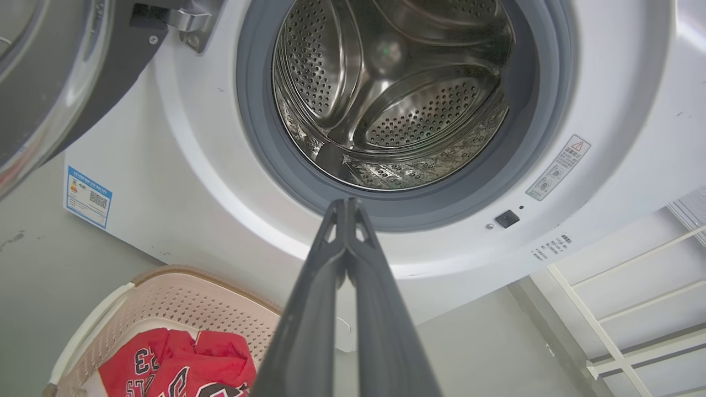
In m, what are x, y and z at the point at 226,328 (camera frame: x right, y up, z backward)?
(-0.213, -0.237, -0.463)

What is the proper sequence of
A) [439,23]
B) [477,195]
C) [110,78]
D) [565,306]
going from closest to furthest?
[110,78]
[477,195]
[439,23]
[565,306]

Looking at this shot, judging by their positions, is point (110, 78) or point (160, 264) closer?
point (110, 78)

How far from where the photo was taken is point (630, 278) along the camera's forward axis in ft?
5.622

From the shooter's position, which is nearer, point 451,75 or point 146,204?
point 146,204

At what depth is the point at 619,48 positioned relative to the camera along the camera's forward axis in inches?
9.01

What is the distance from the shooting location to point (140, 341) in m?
0.375

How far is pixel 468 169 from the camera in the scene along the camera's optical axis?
0.376m

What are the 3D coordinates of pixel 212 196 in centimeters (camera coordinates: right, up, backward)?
(-18.8, -0.8, -36.9)

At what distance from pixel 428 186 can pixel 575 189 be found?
0.581ft

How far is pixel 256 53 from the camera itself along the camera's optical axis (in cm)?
27.5

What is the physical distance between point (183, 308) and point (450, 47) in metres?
0.713

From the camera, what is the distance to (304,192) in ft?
1.224

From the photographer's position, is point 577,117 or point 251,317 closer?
point 577,117

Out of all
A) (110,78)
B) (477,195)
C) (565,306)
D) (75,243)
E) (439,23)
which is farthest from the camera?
(565,306)

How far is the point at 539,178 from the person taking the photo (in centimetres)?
31.7

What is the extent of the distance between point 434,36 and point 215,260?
2.015 ft

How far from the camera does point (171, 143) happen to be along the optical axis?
32.7cm

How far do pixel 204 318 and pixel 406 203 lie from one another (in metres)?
0.382

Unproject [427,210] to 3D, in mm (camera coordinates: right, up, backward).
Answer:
(104, -27, -374)

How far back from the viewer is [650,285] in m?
1.684

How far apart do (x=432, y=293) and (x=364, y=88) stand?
475mm

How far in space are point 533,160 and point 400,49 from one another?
41.4 centimetres
